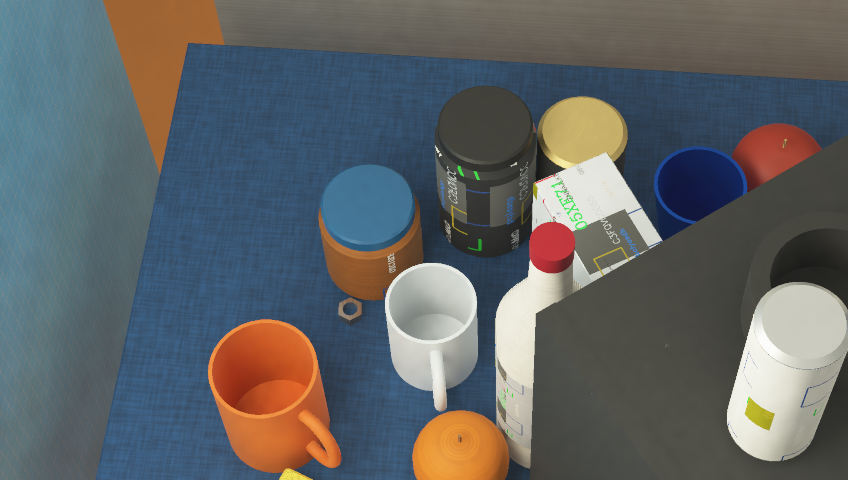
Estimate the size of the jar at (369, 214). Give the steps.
True size ≈ 11.7 cm
Edge pixels: (365, 164), (376, 299)
Apparent size = √((376 - 365)² + (299 - 164)²) = 135 px
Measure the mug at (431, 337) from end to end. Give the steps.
True size ≈ 11.4 cm
Edge pixels: (429, 263), (434, 404)
Apparent size = √((434 - 429)² + (404 - 263)²) = 141 px
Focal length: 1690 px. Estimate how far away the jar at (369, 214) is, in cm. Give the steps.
Distance = focal length · true size / apparent size = 1690 · 11.7 / 135 = 146.5 cm
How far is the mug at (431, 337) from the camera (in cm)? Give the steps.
Distance = focal length · true size / apparent size = 1690 · 11.4 / 141 = 136.6 cm
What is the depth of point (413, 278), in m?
1.366
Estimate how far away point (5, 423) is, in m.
1.366
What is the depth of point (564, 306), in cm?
106.9
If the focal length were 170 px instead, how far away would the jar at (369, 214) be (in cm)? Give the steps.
Distance = focal length · true size / apparent size = 170 · 11.7 / 135 = 14.7 cm
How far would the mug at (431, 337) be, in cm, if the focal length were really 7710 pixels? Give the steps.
Distance = focal length · true size / apparent size = 7710 · 11.4 / 141 = 623.4 cm
